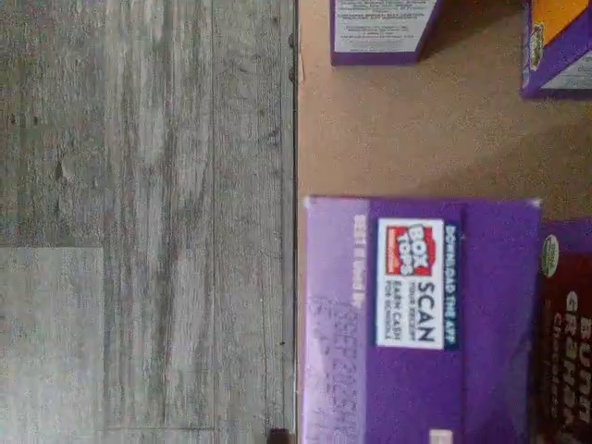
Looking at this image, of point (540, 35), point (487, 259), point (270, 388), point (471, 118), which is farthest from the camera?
point (270, 388)

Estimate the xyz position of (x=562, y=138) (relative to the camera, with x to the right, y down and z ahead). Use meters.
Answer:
(0.139, -0.050, 0.303)

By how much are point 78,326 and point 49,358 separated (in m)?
0.029

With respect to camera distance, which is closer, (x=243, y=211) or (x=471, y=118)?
(x=471, y=118)

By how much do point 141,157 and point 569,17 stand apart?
0.893 ft

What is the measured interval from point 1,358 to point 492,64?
14.51 inches

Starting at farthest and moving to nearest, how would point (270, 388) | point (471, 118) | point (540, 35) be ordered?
1. point (270, 388)
2. point (471, 118)
3. point (540, 35)

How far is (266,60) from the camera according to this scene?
0.385m

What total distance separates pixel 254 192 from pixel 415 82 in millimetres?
134

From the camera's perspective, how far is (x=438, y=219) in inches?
4.22

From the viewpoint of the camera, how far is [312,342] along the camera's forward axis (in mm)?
110

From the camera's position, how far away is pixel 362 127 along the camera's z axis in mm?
310

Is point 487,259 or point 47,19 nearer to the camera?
point 487,259

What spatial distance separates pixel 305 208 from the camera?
111 mm

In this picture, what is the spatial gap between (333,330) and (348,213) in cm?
2.3

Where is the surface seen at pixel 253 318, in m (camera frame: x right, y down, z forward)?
(-0.034, 0.059, 0.382)

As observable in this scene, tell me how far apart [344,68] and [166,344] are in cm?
21.7

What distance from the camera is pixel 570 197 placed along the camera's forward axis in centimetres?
30.3

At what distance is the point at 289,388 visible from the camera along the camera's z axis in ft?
1.247

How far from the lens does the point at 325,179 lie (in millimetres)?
311

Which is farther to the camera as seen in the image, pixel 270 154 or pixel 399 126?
pixel 270 154

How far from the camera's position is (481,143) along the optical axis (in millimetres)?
305

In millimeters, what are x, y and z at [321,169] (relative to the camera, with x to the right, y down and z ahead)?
(10, -35, 312)
